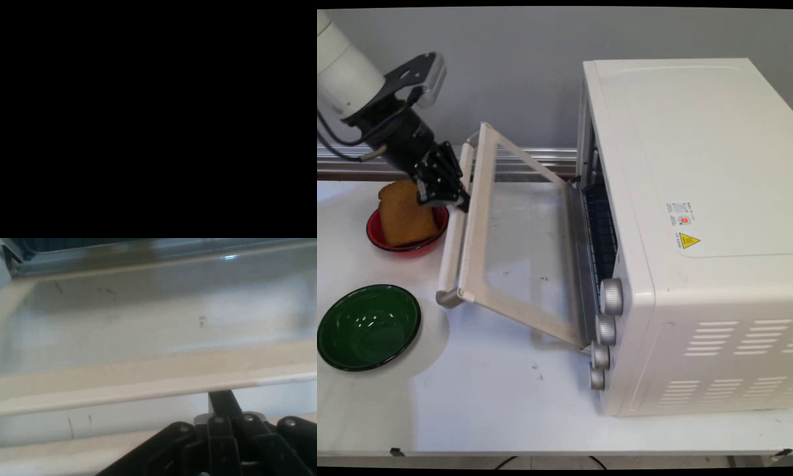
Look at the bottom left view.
Is distance camera to point (311, 266) smaller than 20 cm? No.
How far away does point (276, 405) sit from the point where this was shot? Measure in centimetres. 36.7 cm.
Work out how far point (196, 248) is from the camera's viewpoint. Measure in centimetres. 41.2 cm.
Depth to point (91, 280), please. Measure in centimetres. 41.8 cm.
Find the depth of point (106, 339). Measure in centimetres. 39.8 cm.
the depth at point (240, 316)? Measure in centimetres. 39.3 cm.
From the camera, how far is point (278, 280)? Measure in centimetres. 40.0 cm.
